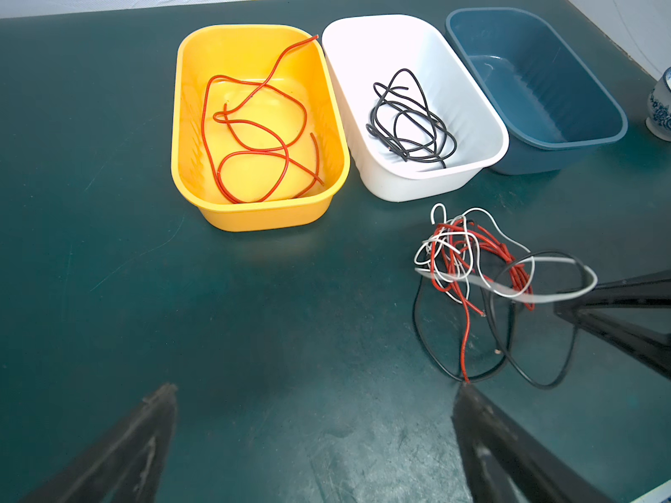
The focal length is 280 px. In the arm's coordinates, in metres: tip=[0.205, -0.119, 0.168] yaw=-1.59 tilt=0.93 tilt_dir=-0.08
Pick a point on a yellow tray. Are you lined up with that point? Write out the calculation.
Yellow tray: at (237, 51)
Going straight down, the gripper lands at: (293, 396)
Offset right in the image: about -0.078 m
Offset up in the image: about 0.367 m
Image right, in the arm's axes = (cos(yaw), sin(yaw)) = (cos(-1.59), sin(-1.59)) = (-0.019, -1.000)
Image up, in the arm's axes = (-sin(yaw), cos(yaw)) = (1.000, -0.019)
Move = offset right * image right + offset up * image up = -0.078 * (-0.019, -1.000) + 0.367 * (1.000, -0.019) = (0.368, 0.071) m
Target = tip + move = (0.205, -0.119) + (0.368, 0.071) = (0.573, -0.048) m
Distance to move = sqrt(0.368^2 + 0.071^2) = 0.375 m
Lined up (within 0.02 m)? 0.375 >= 0.02, so no
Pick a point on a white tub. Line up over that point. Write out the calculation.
White tub: at (372, 46)
Going straight down, the gripper lands at: (293, 396)
Offset right in the image: about 0.103 m
Offset up in the image: about 0.413 m
Image right, in the arm's axes = (cos(yaw), sin(yaw)) = (cos(-1.59), sin(-1.59)) = (-0.019, -1.000)
Image up, in the arm's axes = (-sin(yaw), cos(yaw)) = (1.000, -0.019)
Move = offset right * image right + offset up * image up = 0.103 * (-0.019, -1.000) + 0.413 * (1.000, -0.019) = (0.411, -0.111) m
Target = tip + move = (0.205, -0.119) + (0.411, -0.111) = (0.616, -0.230) m
Distance to move = sqrt(0.411^2 + (-0.111)^2) = 0.426 m
Lined up to begin with (within 0.02 m)? 0.426 >= 0.02, so no
